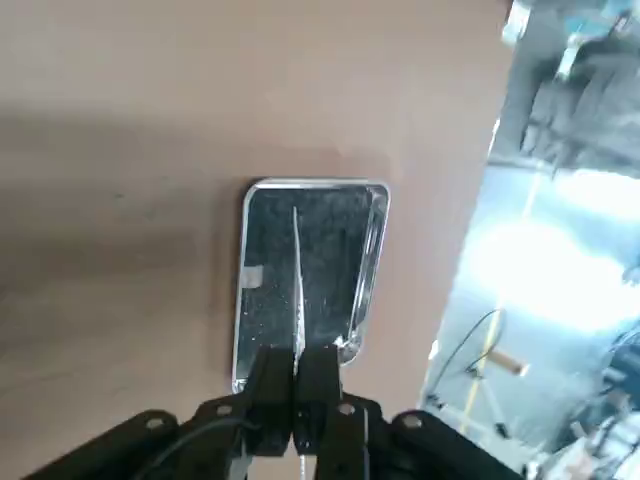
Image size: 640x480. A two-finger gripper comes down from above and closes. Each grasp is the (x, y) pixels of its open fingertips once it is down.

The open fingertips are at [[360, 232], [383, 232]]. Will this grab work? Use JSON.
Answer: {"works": true}

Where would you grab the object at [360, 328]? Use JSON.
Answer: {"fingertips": [[356, 241], [388, 222]]}

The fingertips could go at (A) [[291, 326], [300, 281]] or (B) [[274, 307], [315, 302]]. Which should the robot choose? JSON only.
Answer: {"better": "B", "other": "too_narrow"}

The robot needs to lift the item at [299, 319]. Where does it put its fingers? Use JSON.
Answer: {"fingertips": [[283, 295], [304, 289]]}

